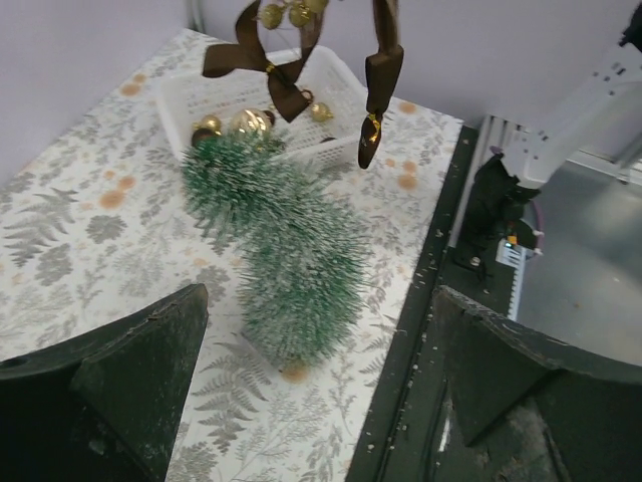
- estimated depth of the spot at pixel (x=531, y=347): 9 cm
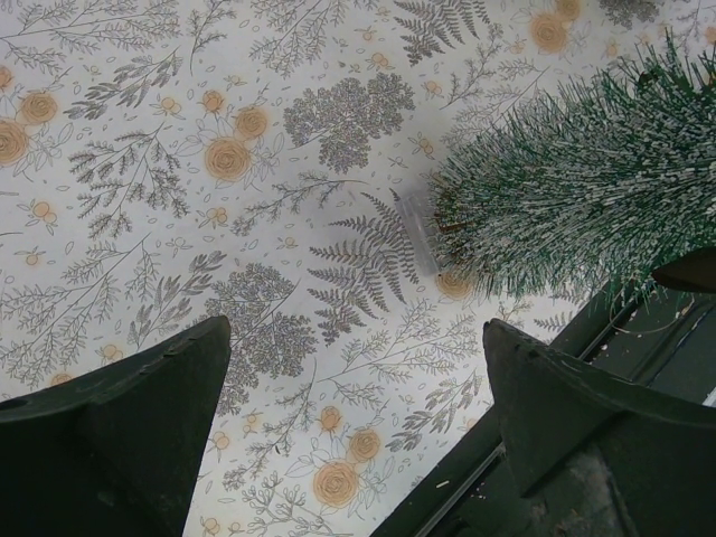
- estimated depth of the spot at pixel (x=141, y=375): 9 cm
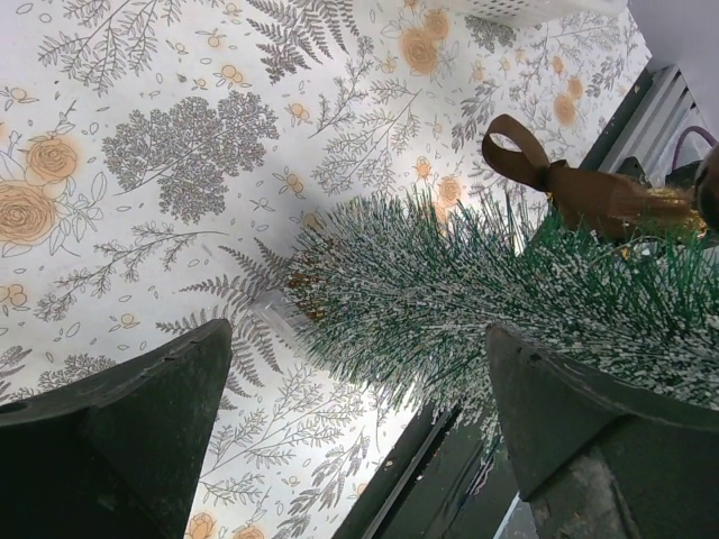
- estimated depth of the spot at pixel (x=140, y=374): 9 cm
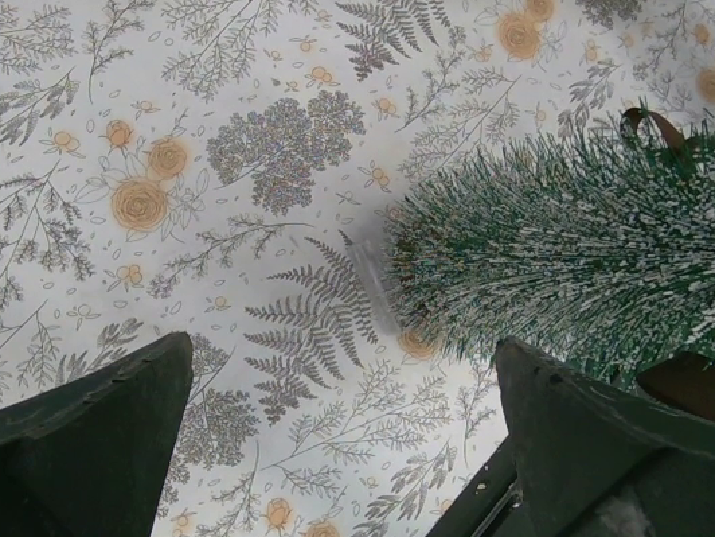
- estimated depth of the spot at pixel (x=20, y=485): 7 cm
